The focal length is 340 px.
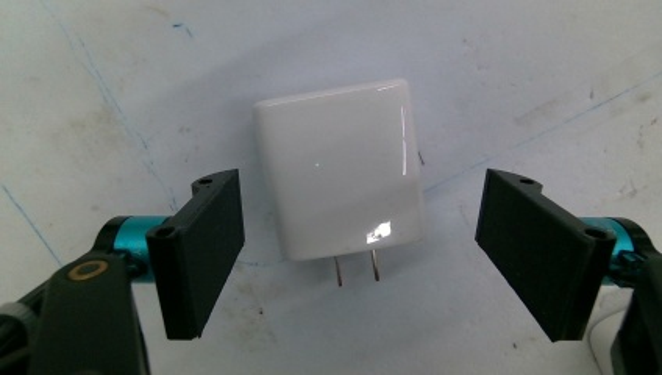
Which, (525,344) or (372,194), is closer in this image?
(372,194)

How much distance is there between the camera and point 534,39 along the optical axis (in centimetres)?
11.7

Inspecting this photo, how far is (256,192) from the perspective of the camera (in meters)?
0.125

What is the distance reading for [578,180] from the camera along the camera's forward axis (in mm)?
125

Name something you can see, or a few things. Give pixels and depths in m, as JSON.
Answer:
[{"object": "white plug-in charger", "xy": [339, 180], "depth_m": 0.104}]

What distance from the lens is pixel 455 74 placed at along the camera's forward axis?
118 mm

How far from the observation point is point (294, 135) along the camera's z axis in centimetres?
10.2

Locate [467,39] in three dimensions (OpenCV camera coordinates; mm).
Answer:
(47, -51, 116)

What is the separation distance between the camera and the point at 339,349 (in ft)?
0.446

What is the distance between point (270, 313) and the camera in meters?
0.133

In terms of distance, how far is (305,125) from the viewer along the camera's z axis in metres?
0.101

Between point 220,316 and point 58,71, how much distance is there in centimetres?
10.6

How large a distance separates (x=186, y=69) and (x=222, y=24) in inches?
0.78

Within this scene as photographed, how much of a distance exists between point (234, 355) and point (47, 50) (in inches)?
5.14

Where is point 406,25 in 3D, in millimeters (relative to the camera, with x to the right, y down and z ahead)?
(26, -55, 116)

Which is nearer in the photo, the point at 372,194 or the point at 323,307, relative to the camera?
the point at 372,194

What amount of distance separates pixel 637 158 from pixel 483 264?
0.068 m

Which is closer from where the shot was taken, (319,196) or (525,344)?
(319,196)
